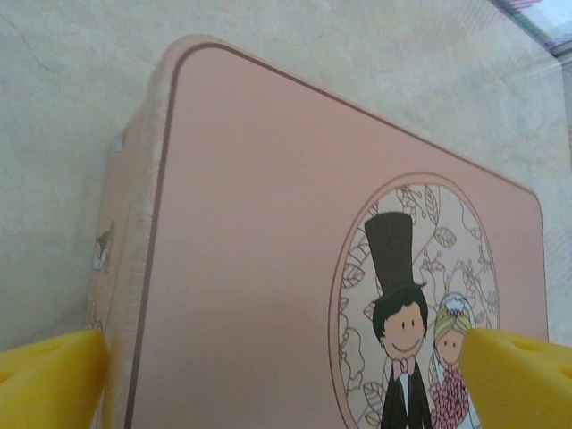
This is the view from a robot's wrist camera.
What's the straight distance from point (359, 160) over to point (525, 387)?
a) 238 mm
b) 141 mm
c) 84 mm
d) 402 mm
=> c)
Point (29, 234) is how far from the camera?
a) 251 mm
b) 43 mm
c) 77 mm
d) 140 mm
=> d)
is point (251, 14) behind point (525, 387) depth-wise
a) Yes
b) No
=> a)
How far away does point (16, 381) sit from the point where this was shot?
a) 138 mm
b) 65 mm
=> b)
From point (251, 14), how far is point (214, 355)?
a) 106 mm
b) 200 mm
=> b)
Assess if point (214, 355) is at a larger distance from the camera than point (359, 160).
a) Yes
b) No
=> b)
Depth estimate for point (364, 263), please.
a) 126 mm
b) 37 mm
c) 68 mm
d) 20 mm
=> a)
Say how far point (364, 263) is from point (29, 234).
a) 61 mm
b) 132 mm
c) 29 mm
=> b)
